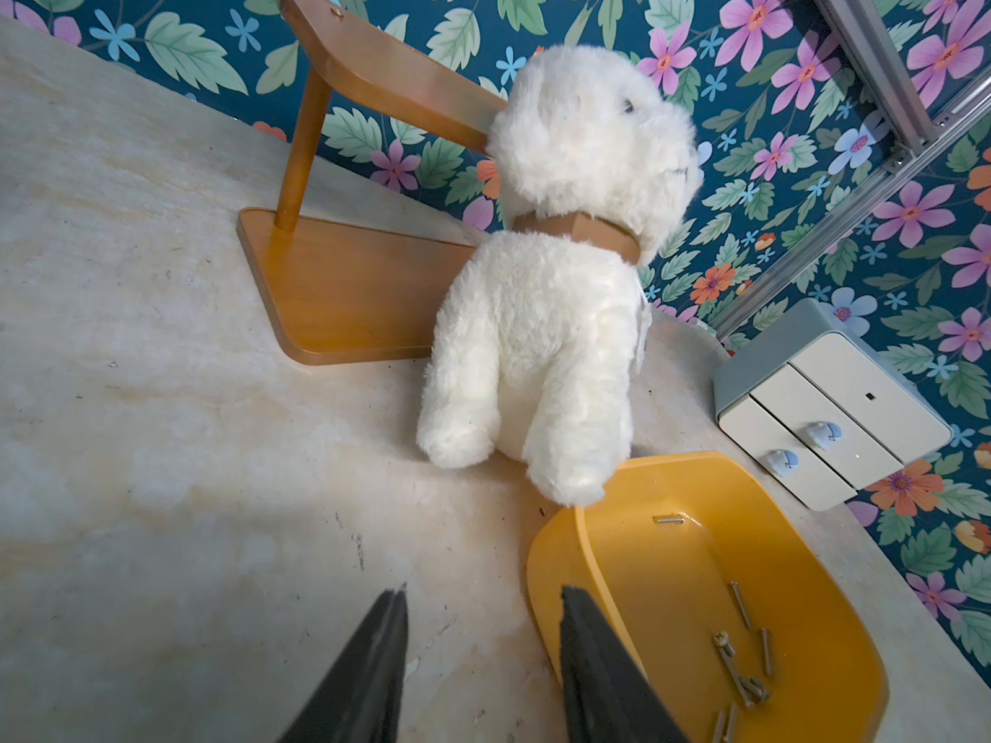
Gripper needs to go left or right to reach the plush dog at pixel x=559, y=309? right
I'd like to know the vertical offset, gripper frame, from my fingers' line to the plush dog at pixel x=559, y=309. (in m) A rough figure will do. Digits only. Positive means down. -0.02
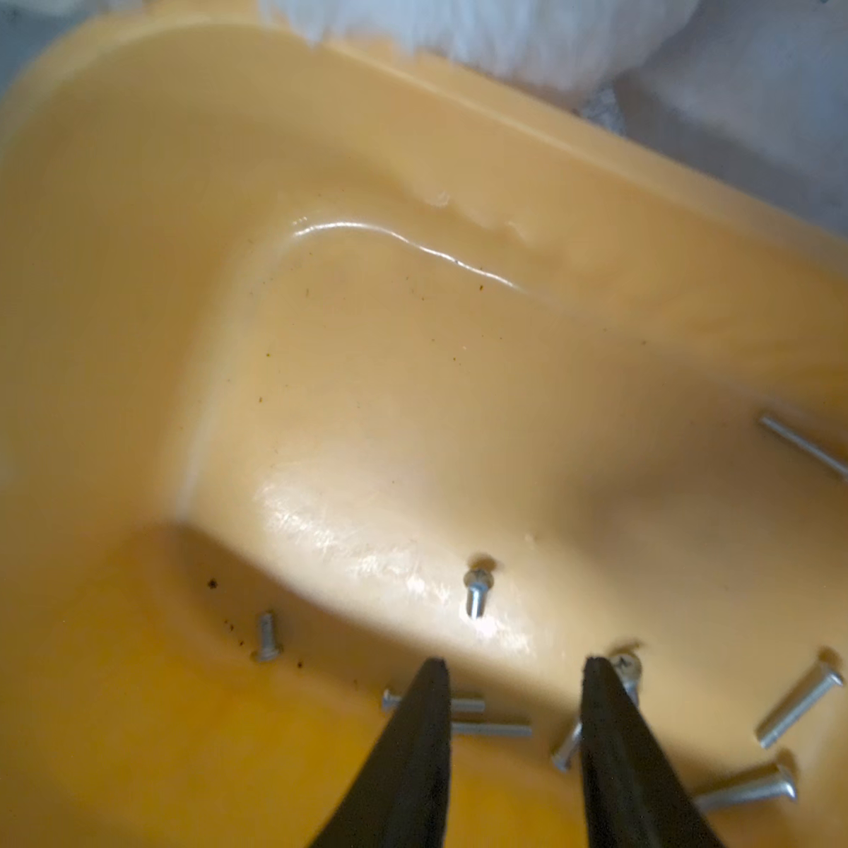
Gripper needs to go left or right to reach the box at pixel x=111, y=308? left
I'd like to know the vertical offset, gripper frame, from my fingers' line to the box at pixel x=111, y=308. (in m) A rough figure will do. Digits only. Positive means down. -0.06
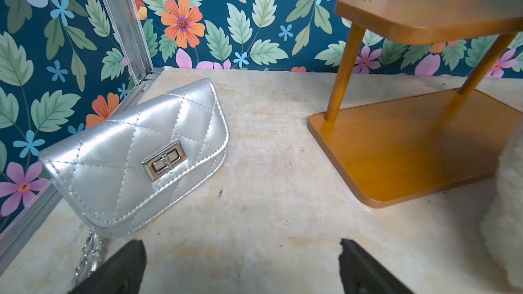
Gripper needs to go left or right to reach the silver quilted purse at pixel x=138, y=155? left
